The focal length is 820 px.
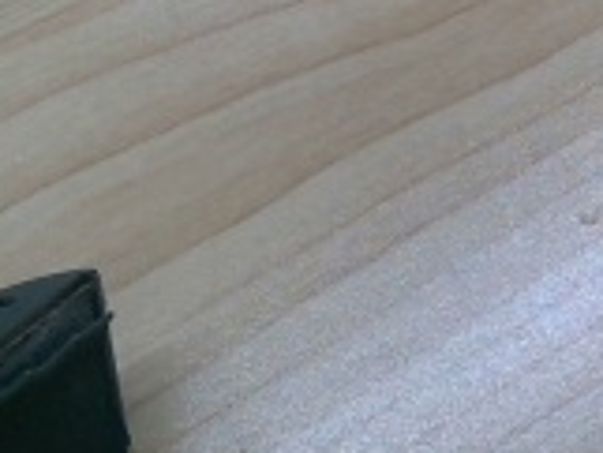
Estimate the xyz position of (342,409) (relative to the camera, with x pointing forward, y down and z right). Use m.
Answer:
(0.100, 0.023, 0.005)

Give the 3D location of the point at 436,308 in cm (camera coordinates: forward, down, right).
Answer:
(10.4, 1.1, 1.8)

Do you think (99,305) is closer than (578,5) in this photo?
Yes

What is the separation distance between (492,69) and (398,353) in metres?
0.046

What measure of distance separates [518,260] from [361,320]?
22 millimetres

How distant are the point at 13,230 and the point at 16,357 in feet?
0.156

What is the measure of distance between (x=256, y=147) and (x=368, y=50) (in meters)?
0.023

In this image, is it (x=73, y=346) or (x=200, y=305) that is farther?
(x=200, y=305)

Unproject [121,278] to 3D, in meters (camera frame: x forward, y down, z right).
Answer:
(0.113, 0.007, -0.023)

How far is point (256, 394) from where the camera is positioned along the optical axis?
10.3cm

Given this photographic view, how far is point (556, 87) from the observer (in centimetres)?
11.7

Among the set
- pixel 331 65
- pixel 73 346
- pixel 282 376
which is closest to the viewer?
pixel 73 346

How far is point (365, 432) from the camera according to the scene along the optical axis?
98 millimetres

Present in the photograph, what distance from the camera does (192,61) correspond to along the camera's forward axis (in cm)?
12.9

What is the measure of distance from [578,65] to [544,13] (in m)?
0.011

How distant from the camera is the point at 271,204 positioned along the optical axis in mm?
115

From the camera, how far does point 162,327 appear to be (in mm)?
109

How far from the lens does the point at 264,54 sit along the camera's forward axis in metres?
0.127

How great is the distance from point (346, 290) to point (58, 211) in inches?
1.63

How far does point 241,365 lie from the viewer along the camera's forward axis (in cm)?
10.5

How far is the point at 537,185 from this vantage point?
0.361ft

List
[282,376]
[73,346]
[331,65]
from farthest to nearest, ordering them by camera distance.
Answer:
[331,65], [282,376], [73,346]

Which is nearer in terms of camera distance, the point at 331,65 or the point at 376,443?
the point at 376,443
